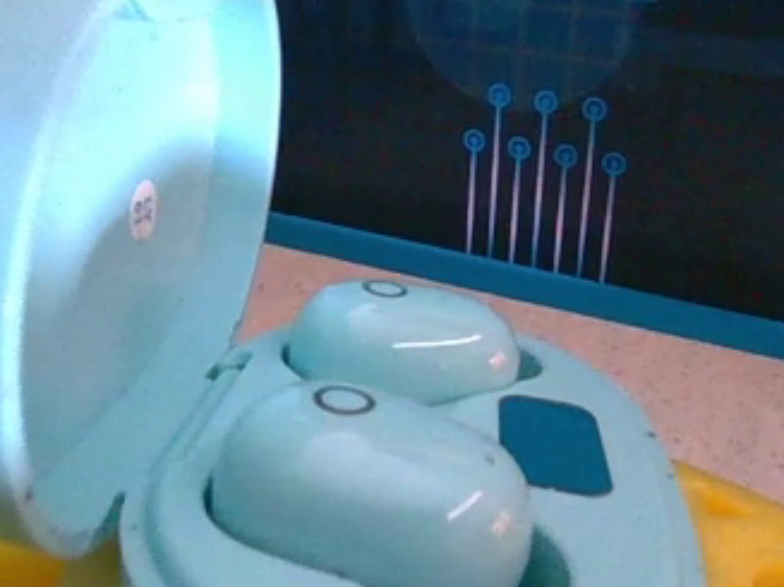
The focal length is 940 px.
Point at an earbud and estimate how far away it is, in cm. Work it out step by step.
Pixel: (339, 477)
Edge pixels: (231, 429), (525, 559)
Apparent size = sqrt((525 - 231)^2 + (559 - 429)^2) = 321 px
Actual size: about 2.0 cm
Depth = focal length * actual size / apparent size = 940 * 2.0 / 321 = 5.9 cm
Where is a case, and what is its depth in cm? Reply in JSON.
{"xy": [68, 235], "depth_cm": 6.7}
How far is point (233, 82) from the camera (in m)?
0.088
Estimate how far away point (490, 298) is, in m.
0.674
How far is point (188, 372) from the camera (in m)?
0.083
